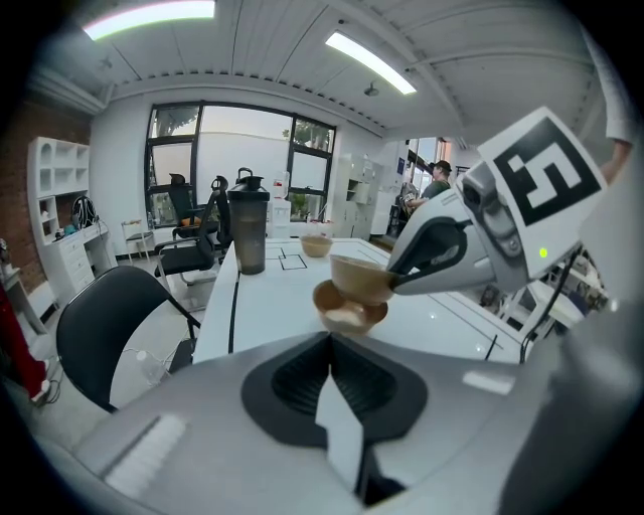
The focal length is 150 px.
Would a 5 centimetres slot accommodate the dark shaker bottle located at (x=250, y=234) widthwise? no
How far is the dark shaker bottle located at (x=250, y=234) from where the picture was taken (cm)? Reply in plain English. The camera is 30.1 centimetres from the dark shaker bottle located at (x=250, y=234).
